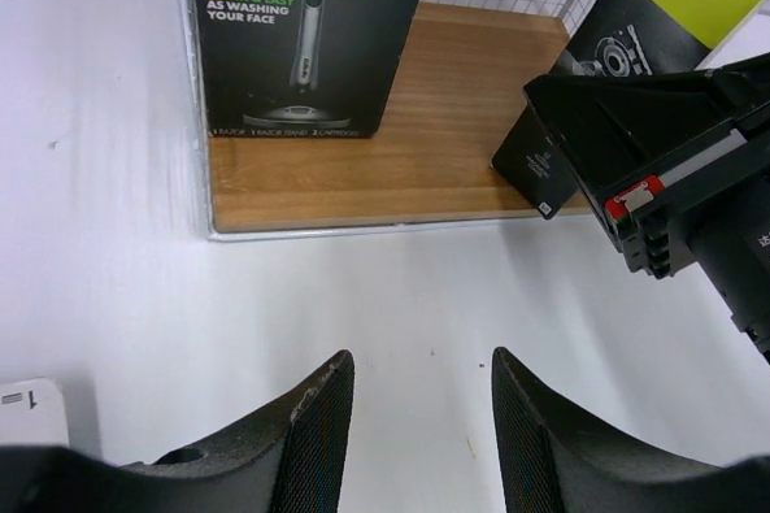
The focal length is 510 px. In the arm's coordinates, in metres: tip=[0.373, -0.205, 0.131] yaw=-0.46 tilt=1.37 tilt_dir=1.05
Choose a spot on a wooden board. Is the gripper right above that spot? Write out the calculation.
Wooden board: pixel (469, 60)
Where the gripper would land: (349, 441)
Error right in the image: about 0.066 m
Error up in the image: about 0.273 m
Image right, in the arm's axes = (cos(yaw), sin(yaw)) = (cos(-0.46), sin(-0.46)) = (0.896, -0.444)
Image up, in the arm's axes = (-sin(yaw), cos(yaw)) = (0.444, 0.896)
Move = error right * image right + error up * image up = 0.066 * (0.896, -0.444) + 0.273 * (0.444, 0.896) = (0.180, 0.215) m
Goal = tip + move = (0.373, -0.205) + (0.180, 0.215) = (0.553, 0.010) m
Distance to move = sqrt(0.180^2 + 0.215^2) = 0.280 m
Lined up (within 0.02 m)? 0.280 >= 0.02, so no
